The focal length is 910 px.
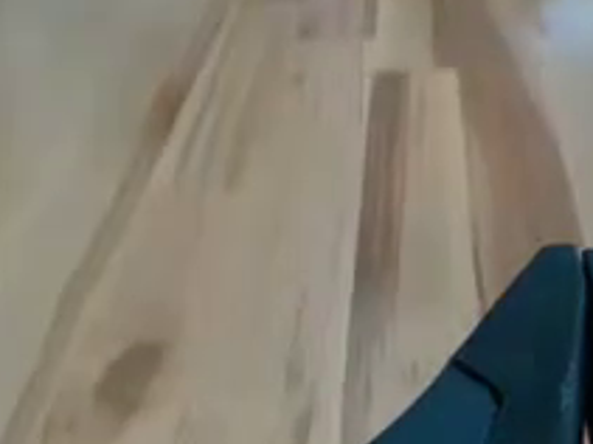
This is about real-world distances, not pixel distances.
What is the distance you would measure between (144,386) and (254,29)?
276 millimetres

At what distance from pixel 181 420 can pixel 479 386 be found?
226 mm

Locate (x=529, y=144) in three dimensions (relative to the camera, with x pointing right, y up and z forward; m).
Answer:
(0.106, 0.035, 0.404)

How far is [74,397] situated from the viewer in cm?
30.0

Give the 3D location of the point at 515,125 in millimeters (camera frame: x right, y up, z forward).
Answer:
(103, 45, 420)

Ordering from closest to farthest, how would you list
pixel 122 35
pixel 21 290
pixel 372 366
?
1. pixel 372 366
2. pixel 21 290
3. pixel 122 35

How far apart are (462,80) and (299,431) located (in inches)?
9.52

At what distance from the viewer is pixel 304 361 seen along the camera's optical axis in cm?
30.3

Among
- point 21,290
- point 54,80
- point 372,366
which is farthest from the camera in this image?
point 54,80

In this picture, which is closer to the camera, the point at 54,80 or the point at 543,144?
the point at 543,144

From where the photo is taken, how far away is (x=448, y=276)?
1.085ft

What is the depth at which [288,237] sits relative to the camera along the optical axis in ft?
1.18

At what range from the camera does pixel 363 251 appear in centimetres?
34.8

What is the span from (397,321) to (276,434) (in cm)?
5.9

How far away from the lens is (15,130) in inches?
17.40

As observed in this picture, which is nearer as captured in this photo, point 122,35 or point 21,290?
point 21,290

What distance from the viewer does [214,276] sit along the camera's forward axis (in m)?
0.34

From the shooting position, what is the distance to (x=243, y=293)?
0.33 m

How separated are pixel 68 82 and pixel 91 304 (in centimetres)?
18.0

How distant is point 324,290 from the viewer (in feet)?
1.08

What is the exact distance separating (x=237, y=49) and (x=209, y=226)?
16.6 centimetres

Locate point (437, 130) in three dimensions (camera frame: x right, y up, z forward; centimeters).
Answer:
(6.5, 4.2, 41.9)

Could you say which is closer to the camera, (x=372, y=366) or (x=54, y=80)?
(x=372, y=366)
